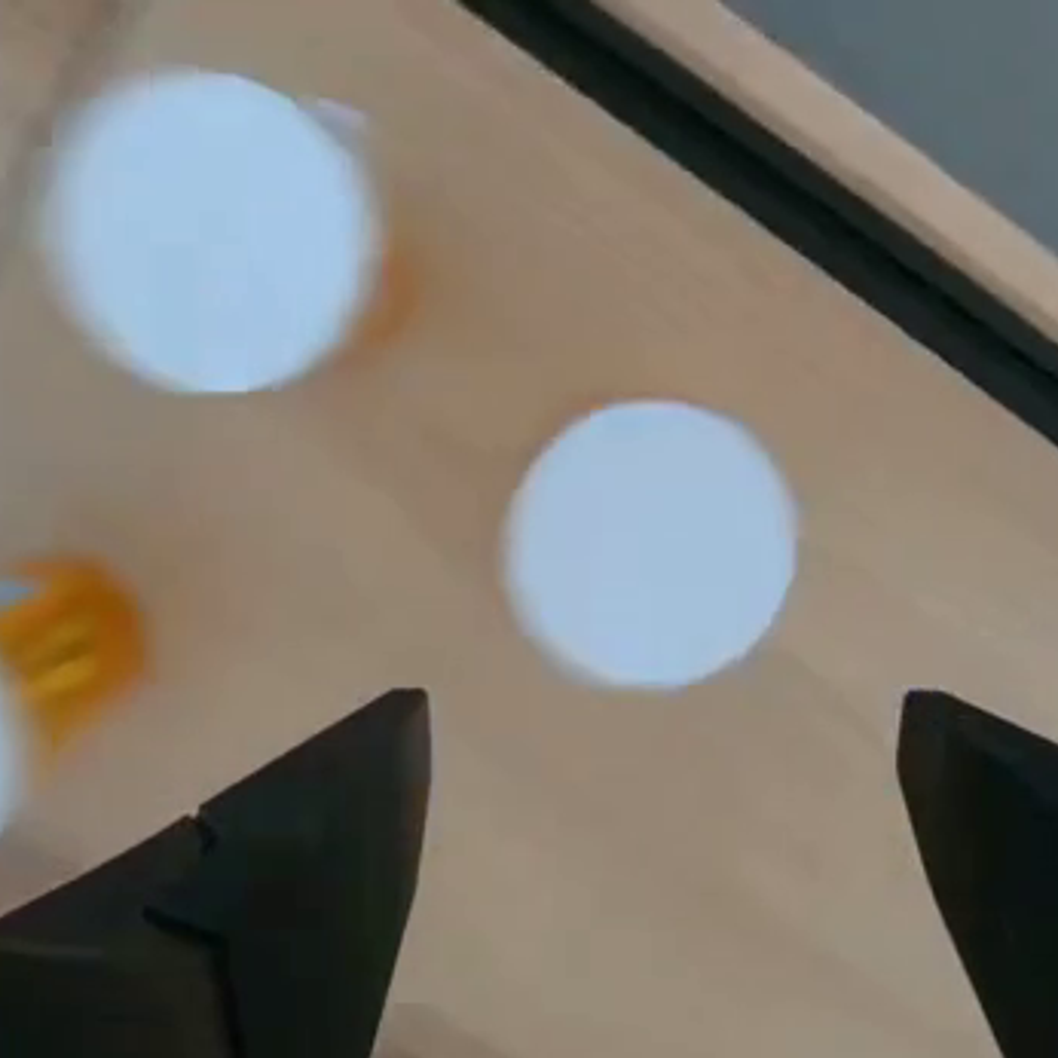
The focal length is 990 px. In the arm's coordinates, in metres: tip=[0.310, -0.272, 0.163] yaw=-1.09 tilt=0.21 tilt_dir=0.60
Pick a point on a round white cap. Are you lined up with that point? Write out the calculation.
Round white cap: pixel (646, 551)
Spot straight below the gripper: (657, 621)
Gap right in the image: about -0.002 m
Gap up in the image: about 0.011 m
Image right, in the arm's axes = (cos(yaw), sin(yaw)) = (cos(-1.09), sin(-1.09)) = (0.462, -0.887)
Image up, in the arm's axes = (-sin(yaw), cos(yaw)) = (0.887, 0.462)
Move = gap right * image right + gap up * image up = -0.002 * (0.462, -0.887) + 0.011 * (0.887, 0.462) = (0.009, 0.007) m
Target = tip + move = (0.310, -0.272) + (0.009, 0.007) = (0.319, -0.265) m
Distance to move = sqrt(0.009^2 + 0.007^2) = 0.011 m
Lined up (within 0.02 m)? 0.011 < 0.02, so yes
